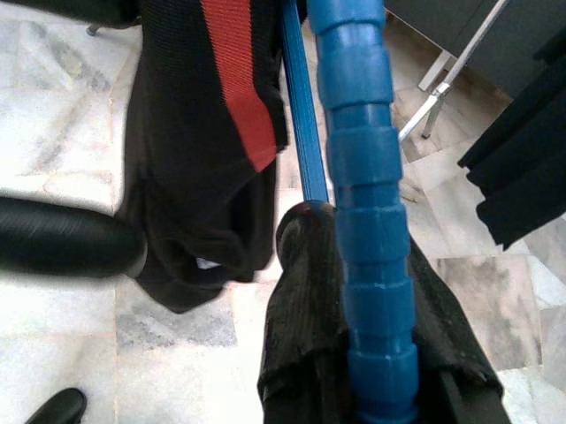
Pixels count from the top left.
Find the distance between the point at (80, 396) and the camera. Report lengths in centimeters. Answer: 64.8cm
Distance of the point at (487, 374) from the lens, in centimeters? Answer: 6.1cm
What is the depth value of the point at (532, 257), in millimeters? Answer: 1095mm
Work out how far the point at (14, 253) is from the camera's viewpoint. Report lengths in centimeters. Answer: 8.4cm
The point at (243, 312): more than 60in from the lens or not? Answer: nope
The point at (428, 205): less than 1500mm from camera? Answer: yep
